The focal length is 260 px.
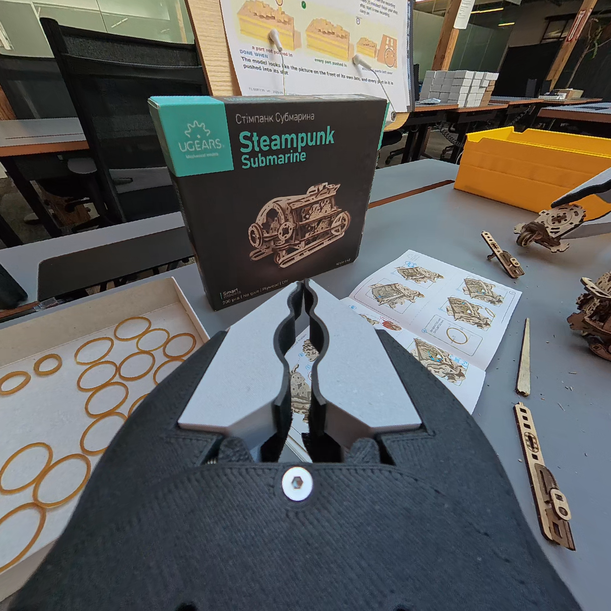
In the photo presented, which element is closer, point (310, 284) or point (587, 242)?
point (310, 284)

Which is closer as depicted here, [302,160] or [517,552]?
[517,552]

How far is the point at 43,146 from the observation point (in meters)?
1.014

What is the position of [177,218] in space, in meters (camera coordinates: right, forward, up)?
(-0.215, 0.431, 0.146)

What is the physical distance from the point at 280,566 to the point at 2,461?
22.8cm

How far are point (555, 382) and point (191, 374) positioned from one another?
280 mm

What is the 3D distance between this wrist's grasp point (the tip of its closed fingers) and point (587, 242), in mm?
509

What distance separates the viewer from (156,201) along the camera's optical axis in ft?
3.724

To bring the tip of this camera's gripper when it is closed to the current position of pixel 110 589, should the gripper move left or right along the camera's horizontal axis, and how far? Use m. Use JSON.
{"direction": "left", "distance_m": 0.029}

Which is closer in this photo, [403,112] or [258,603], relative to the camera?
[258,603]

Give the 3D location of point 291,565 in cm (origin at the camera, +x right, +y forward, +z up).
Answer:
(-0.2, 4.1, -4.1)

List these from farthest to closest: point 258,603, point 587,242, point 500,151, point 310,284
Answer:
point 500,151 → point 587,242 → point 310,284 → point 258,603

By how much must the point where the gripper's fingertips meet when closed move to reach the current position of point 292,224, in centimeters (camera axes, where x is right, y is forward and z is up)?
(-1.2, 9.7, 6.4)

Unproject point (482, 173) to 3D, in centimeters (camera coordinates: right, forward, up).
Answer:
(35.9, 51.9, 26.7)

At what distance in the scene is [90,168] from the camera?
0.996 metres

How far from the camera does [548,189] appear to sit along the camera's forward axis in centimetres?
45.1

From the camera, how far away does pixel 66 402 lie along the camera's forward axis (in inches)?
7.48

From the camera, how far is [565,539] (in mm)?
130

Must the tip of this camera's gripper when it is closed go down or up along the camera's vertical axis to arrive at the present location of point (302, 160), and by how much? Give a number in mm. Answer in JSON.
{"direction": "up", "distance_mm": 108}

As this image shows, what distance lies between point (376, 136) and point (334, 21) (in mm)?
218

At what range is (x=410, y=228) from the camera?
42.2 cm

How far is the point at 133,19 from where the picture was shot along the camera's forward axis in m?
2.580

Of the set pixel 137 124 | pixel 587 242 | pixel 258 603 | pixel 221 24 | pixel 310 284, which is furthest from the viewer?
pixel 137 124

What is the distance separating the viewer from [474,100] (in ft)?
8.720

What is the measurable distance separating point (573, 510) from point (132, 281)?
0.434 meters

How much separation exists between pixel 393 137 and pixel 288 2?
291.8cm

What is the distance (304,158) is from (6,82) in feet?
7.355
